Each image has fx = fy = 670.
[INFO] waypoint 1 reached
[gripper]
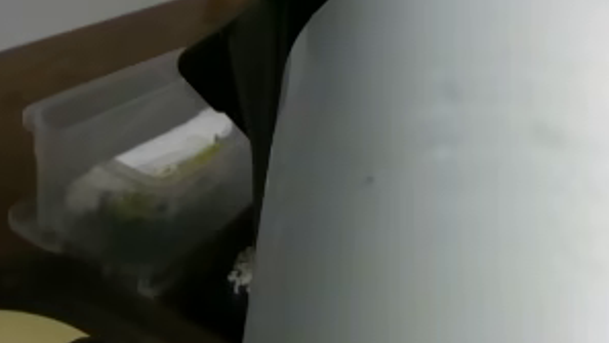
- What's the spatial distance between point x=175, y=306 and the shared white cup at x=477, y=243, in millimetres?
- ~482 mm
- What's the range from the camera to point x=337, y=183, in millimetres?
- ~82 mm
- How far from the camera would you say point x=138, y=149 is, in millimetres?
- ~645 mm
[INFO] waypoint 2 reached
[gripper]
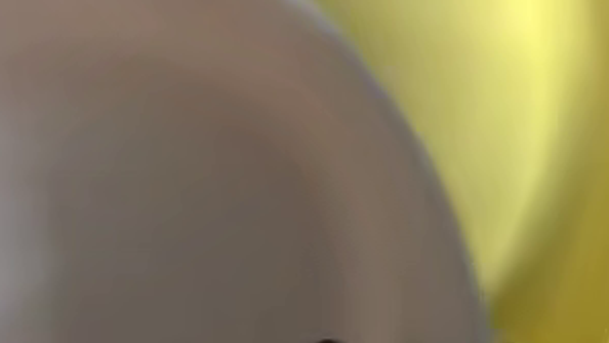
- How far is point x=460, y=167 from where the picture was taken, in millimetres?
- ~111 mm
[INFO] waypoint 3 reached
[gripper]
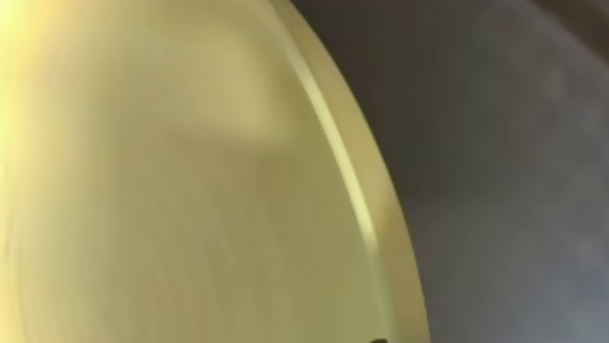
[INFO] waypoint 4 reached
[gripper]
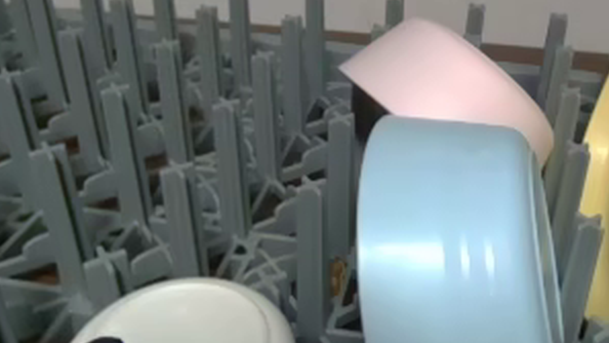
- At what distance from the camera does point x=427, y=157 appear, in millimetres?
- ~196 mm
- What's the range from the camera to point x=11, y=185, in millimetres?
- ~396 mm
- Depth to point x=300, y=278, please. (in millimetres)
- ~277 mm
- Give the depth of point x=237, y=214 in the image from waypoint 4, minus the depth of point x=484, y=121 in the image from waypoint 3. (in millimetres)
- 100 mm
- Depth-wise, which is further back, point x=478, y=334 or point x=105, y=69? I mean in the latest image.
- point x=105, y=69
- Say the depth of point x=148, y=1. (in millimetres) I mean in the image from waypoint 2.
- ~101 mm
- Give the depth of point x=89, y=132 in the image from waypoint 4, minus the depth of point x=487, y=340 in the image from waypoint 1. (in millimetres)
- 348 mm
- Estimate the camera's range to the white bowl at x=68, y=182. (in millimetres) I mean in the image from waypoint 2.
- ~113 mm
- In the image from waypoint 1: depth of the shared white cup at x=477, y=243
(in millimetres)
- ~70 mm
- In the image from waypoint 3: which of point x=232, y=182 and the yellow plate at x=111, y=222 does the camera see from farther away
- the yellow plate at x=111, y=222
